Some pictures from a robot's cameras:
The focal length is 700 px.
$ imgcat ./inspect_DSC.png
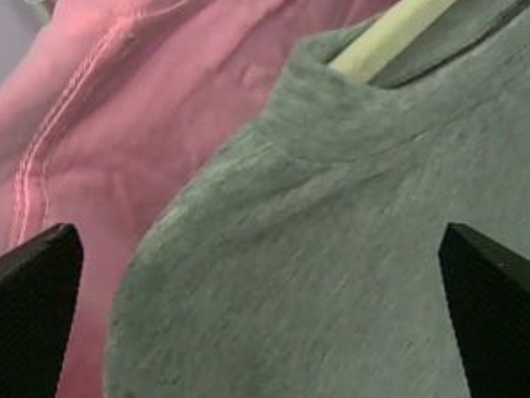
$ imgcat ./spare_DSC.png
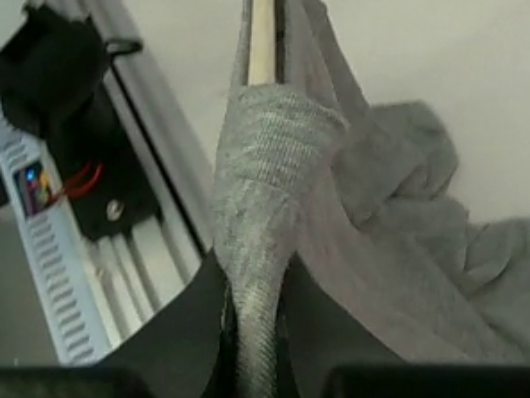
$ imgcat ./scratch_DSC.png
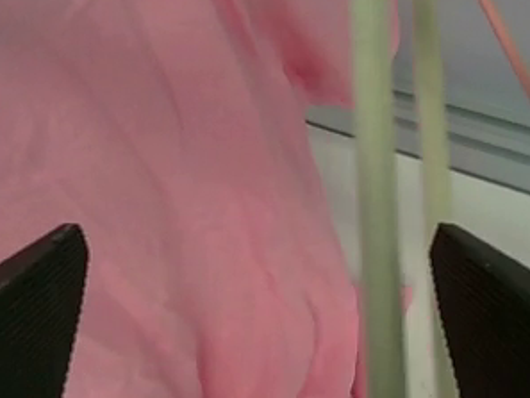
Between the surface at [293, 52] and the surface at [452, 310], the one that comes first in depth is the surface at [452, 310].
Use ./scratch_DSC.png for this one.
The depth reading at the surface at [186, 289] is 41.2 centimeters.
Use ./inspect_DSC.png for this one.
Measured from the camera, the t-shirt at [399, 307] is 22.6 centimeters away.
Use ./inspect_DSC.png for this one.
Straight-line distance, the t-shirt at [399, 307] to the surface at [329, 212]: 6.3 centimeters.
